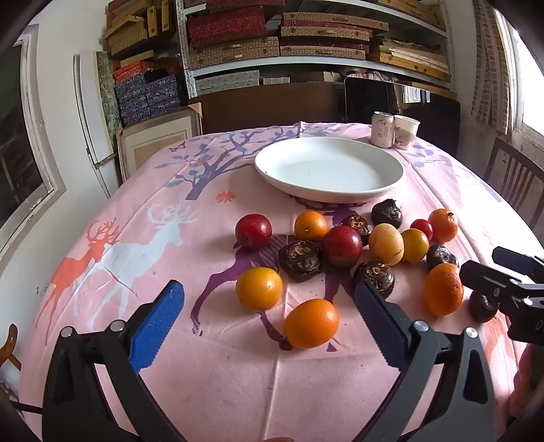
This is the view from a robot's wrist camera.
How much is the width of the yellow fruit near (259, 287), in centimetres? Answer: 3.7 centimetres
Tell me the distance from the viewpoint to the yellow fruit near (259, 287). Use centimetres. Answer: It's 15.4 centimetres away.
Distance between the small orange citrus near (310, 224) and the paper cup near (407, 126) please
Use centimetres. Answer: Somewhere around 43.7 centimetres.
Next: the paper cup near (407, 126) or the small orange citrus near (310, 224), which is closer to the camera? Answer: Should be the small orange citrus.
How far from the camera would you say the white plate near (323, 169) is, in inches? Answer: Somewhere near 14.0 inches.
